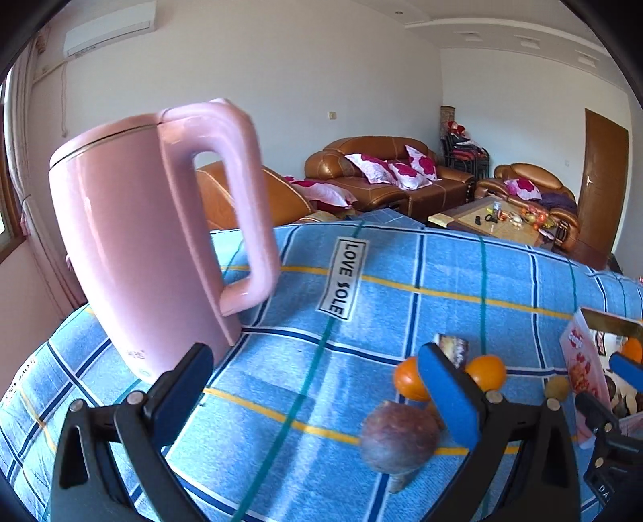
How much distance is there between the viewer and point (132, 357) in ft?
0.524

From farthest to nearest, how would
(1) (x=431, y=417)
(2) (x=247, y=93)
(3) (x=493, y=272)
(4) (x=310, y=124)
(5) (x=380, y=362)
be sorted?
(4) (x=310, y=124) → (2) (x=247, y=93) → (3) (x=493, y=272) → (5) (x=380, y=362) → (1) (x=431, y=417)

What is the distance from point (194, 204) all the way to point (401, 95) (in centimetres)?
362.9

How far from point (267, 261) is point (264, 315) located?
0.314 feet

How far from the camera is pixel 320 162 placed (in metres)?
2.144

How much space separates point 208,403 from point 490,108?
4.605 m

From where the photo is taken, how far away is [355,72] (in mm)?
2073

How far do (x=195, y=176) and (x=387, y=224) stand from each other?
22.8cm

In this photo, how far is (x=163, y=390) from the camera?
67 mm

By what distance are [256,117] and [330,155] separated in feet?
2.586

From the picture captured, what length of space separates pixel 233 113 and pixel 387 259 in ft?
0.671

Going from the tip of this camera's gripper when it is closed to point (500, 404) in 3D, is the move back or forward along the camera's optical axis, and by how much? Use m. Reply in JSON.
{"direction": "back", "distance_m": 0.075}

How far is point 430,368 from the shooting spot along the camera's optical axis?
0.308 ft

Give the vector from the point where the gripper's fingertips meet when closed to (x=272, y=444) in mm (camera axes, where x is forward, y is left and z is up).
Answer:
(7, 29, -82)

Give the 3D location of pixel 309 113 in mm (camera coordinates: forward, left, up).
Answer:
(2059, 47, 1595)

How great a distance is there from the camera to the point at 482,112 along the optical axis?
8.615 ft

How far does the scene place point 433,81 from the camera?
2.738 meters

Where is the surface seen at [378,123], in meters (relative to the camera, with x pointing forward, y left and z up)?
(2.556, -0.790, 1.863)

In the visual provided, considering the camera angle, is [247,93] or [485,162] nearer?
[247,93]

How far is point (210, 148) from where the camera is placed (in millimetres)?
134

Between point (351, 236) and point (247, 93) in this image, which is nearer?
point (351, 236)

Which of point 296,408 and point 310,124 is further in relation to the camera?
point 310,124

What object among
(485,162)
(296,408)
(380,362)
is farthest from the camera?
(485,162)

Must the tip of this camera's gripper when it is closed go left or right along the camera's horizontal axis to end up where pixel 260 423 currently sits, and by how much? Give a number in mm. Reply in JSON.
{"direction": "left", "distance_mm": 38}

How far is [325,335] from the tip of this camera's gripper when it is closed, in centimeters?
9.6

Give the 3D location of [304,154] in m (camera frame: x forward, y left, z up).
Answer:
(2.241, 0.099, 1.190)

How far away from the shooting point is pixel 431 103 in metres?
2.933
